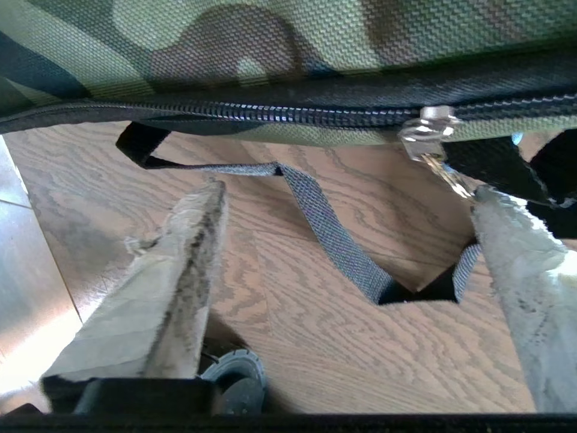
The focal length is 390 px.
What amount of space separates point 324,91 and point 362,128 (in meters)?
0.013

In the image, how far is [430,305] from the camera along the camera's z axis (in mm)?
278

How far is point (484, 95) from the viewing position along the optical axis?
0.238ft

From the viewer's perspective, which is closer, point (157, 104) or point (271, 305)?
point (157, 104)

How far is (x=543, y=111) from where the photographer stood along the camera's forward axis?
6.9 centimetres

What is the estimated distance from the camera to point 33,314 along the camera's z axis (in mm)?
832

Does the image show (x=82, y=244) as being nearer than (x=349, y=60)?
No

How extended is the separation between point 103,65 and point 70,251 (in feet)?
1.847

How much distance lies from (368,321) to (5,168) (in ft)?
1.942

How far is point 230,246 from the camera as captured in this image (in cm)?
38.4

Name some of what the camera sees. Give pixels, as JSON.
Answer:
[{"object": "strap", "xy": [328, 223]}]

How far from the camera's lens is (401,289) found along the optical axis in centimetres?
28.2

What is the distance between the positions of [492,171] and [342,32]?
0.159ft

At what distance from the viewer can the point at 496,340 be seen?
0.258 metres

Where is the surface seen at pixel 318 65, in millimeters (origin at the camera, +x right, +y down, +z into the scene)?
(7, -34, 88)

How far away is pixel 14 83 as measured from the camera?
0.490 feet

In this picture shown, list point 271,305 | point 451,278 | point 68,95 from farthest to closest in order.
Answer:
point 271,305
point 451,278
point 68,95

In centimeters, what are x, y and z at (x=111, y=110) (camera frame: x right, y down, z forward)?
(-5.7, -3.4, 13.0)
